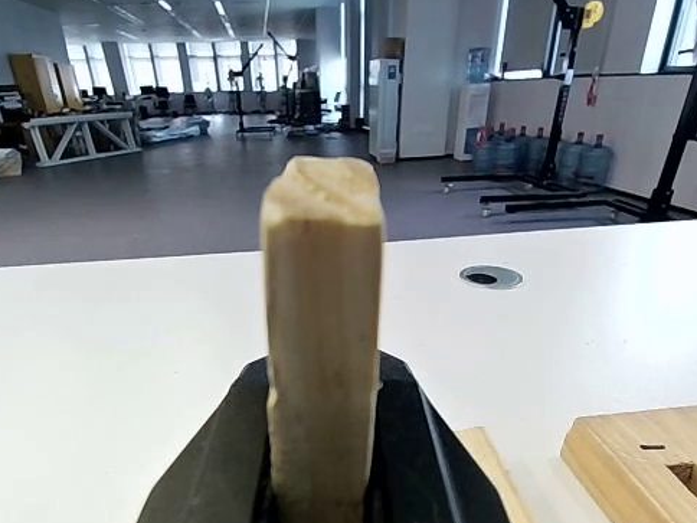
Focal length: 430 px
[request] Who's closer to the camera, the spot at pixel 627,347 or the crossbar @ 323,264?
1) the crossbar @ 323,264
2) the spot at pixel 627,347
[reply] 1
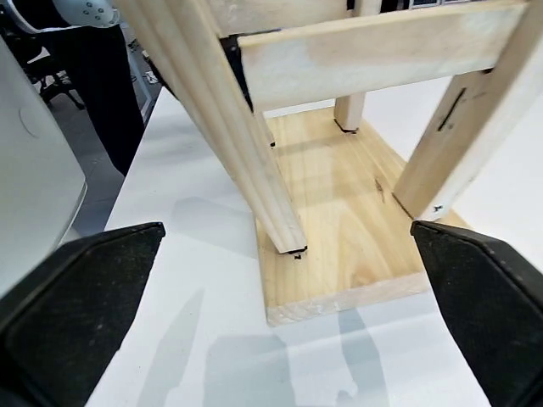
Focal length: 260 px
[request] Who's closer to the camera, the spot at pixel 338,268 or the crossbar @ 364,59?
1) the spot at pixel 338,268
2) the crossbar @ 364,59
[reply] 2
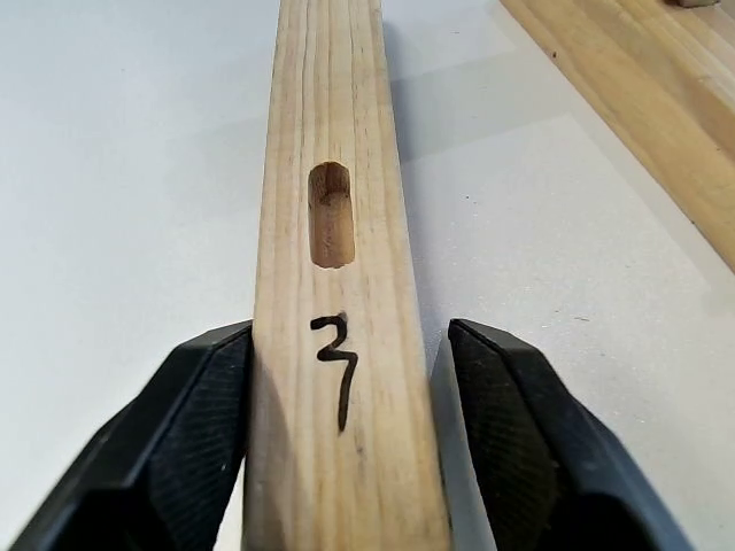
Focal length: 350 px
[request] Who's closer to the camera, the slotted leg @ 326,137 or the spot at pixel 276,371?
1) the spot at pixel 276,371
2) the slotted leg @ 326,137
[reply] 1
